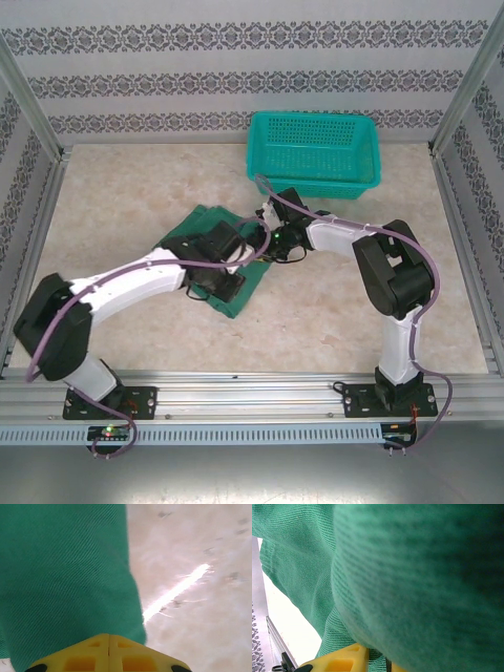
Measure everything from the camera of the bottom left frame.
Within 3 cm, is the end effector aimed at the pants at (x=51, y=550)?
nope
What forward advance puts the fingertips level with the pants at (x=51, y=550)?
About 1.3 in, forward only.
